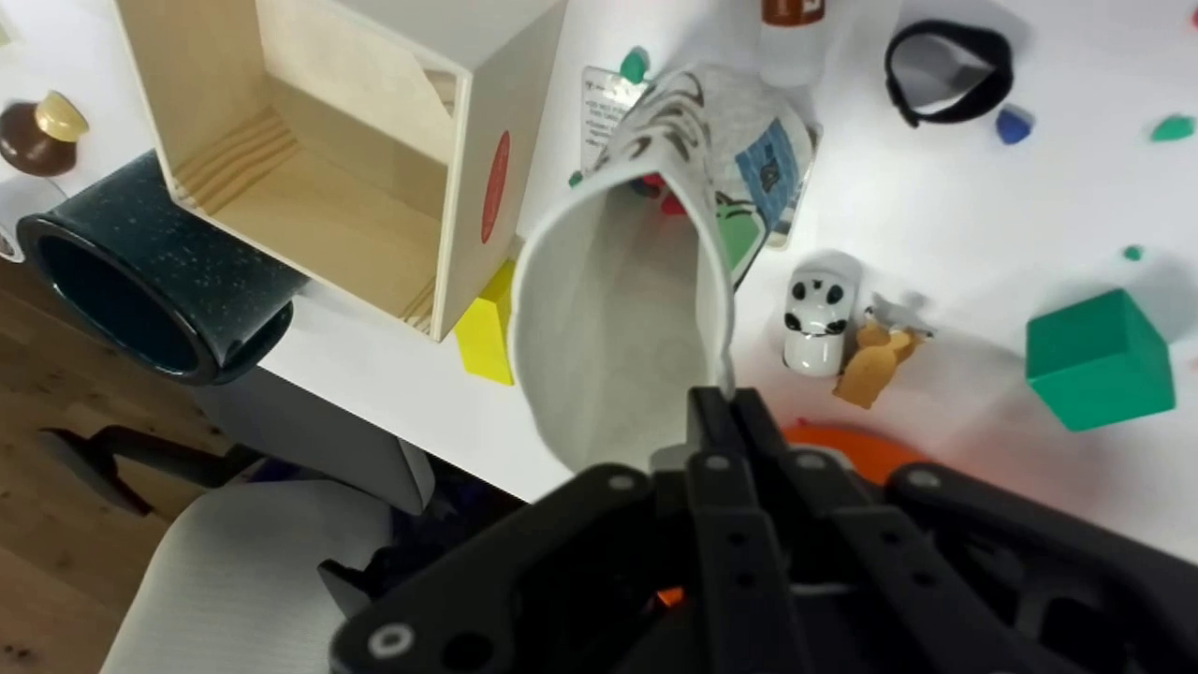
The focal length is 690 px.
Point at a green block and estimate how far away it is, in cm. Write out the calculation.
Location: (1100, 373)
Edges: (1081, 302), (1112, 423)
Apparent span = sqrt((1112 - 1081)**2 + (423 - 302)**2) = 125 px
Actual span ~ 4.0 cm
Depth = focal length * actual span / apparent span = 690 * 4.0 / 125 = 22.1 cm
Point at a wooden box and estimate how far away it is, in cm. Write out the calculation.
Location: (347, 109)
Edges: (164, 169), (527, 169)
Apparent span = 527 - 164 = 363 px
Actual span ~ 14.8 cm
Depth = focal length * actual span / apparent span = 690 * 14.8 / 363 = 28.1 cm
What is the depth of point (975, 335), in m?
0.254
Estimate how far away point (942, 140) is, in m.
0.210
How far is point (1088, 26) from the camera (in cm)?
17.7
